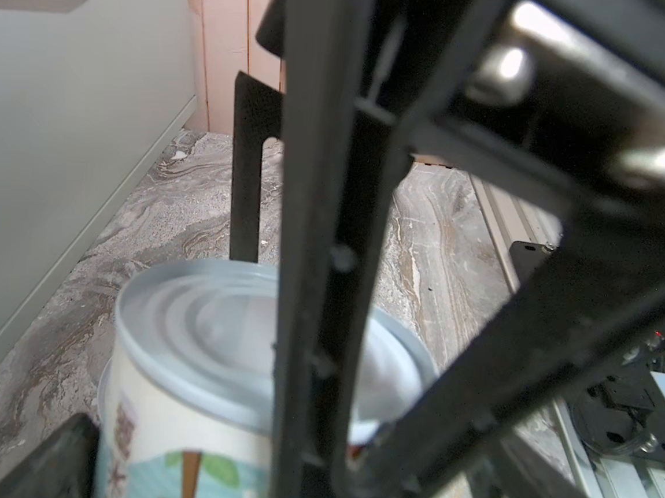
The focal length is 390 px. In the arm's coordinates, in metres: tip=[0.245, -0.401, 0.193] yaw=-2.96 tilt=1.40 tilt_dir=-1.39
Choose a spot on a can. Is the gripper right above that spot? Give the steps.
Can: at (186, 384)
Where the gripper would land: (273, 431)
Gap right in the image ~ -0.015 m
Gap up in the image ~ -0.009 m, after correcting for the viewing angle (in raw pixels, the point is above the landing spot)
Image right, in the arm's axes = (cos(yaw), sin(yaw)) = (cos(-2.96), sin(-2.96)) = (-0.984, -0.181)
Image up, in the arm's axes = (-sin(yaw), cos(yaw)) = (0.181, -0.984)
Move = gap right * image right + gap up * image up = -0.015 * (-0.984, -0.181) + (-0.009) * (0.181, -0.984) = (0.013, 0.012) m
Target = tip + move = (0.245, -0.401) + (0.013, 0.012) = (0.258, -0.389) m
Length of the move = sqrt(0.013**2 + 0.012**2) = 0.018 m
Lined up (within 0.02 m)? 0.018 < 0.02, so yes
